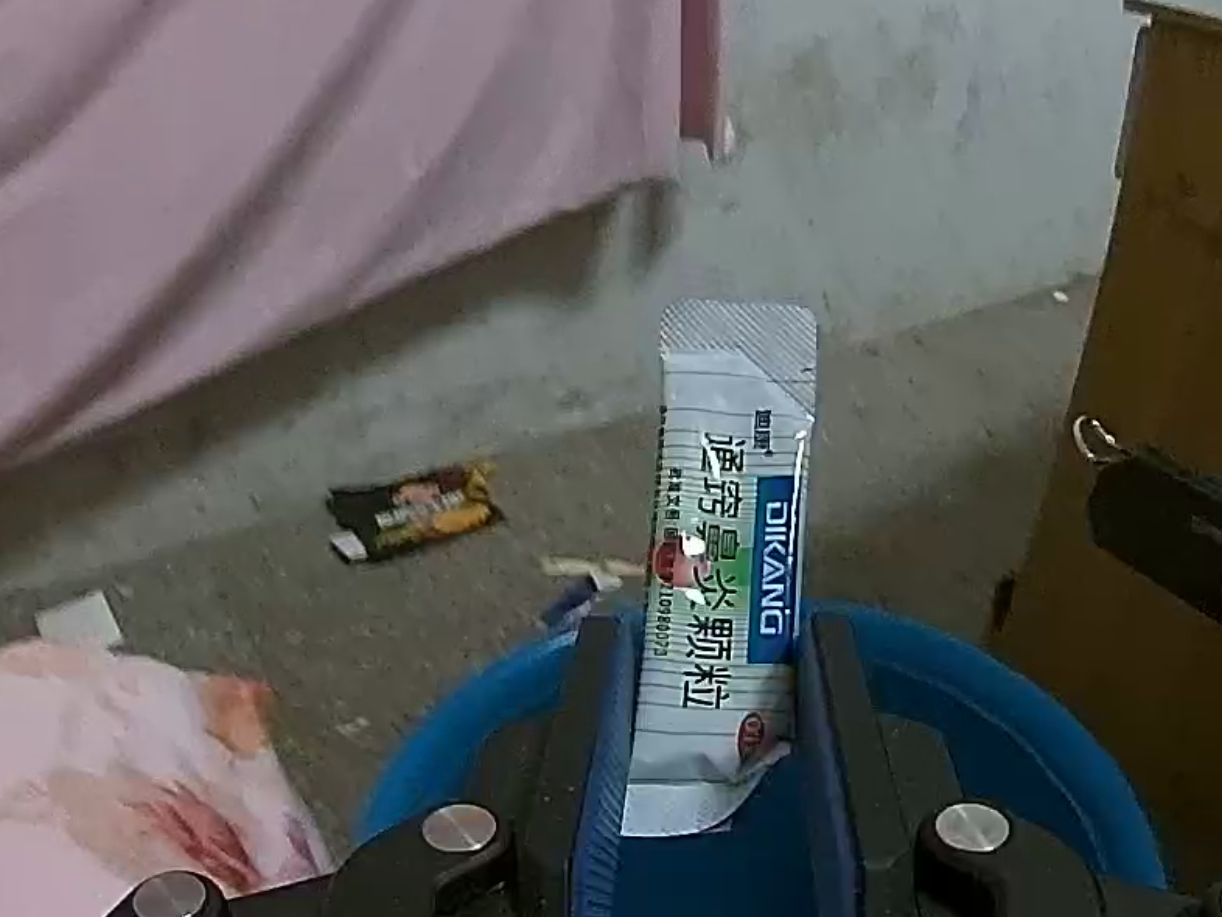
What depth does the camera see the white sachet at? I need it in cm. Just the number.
12.4

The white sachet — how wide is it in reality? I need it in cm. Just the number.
2.0

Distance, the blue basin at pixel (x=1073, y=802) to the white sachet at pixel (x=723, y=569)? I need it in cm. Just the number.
25.7

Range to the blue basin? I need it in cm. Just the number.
30.7

